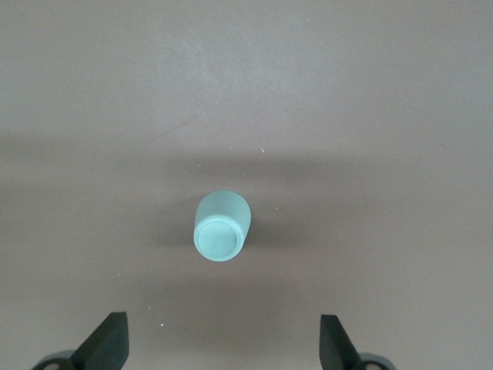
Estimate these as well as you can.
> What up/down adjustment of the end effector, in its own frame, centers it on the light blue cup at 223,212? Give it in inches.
The gripper should go 1.0 in up.
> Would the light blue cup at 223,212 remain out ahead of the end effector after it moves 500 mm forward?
no
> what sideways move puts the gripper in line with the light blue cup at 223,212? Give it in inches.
I'd say 0.6 in to the left.
